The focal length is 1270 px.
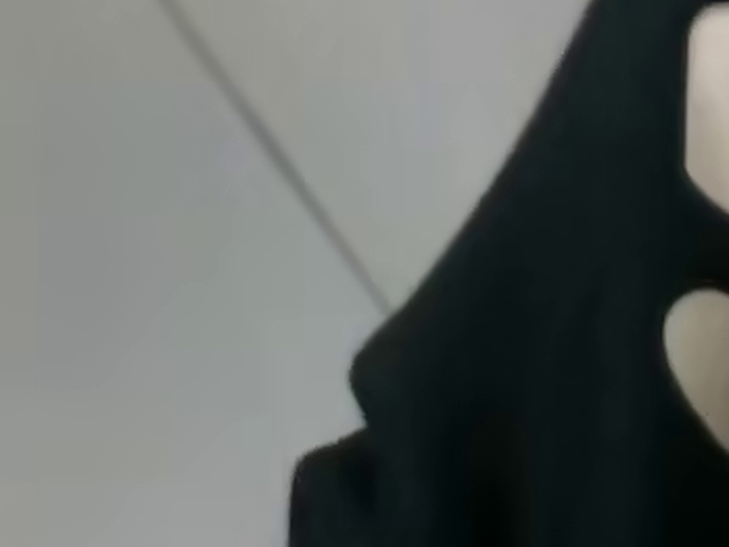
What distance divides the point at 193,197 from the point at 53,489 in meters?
0.16

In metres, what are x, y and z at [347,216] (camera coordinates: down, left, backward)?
(-0.034, 0.010, -0.745)

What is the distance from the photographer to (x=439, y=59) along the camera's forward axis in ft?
2.62

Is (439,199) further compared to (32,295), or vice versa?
(439,199)

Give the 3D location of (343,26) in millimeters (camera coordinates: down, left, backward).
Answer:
(-141, 12, -730)

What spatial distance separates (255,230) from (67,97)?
5.36 inches

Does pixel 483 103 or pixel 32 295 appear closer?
pixel 32 295

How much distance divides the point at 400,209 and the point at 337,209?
56mm

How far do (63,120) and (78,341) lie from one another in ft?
0.34

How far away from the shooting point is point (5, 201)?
57.2cm

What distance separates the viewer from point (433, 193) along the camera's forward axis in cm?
80.2

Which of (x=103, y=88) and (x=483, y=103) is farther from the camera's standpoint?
(x=483, y=103)

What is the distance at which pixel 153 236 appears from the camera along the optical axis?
638 mm

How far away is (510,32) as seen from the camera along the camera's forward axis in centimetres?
85.3

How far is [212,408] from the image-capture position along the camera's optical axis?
2.215 ft

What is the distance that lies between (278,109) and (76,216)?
0.471 ft

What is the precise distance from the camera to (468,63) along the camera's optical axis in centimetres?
82.1

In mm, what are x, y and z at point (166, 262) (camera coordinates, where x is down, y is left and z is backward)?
(-6, 99, -645)

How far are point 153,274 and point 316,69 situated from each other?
0.521 ft

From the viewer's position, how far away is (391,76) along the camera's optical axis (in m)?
0.77

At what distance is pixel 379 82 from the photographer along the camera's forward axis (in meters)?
0.76
